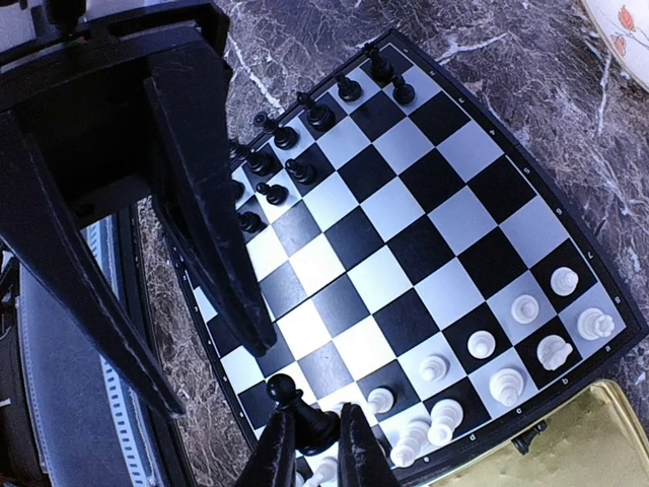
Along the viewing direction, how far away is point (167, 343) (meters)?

0.315 m

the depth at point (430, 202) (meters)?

0.206 m

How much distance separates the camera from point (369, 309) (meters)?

0.213 m

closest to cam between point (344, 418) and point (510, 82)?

point (344, 418)

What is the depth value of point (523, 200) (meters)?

0.179 m

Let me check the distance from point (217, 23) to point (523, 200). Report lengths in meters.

0.182 m

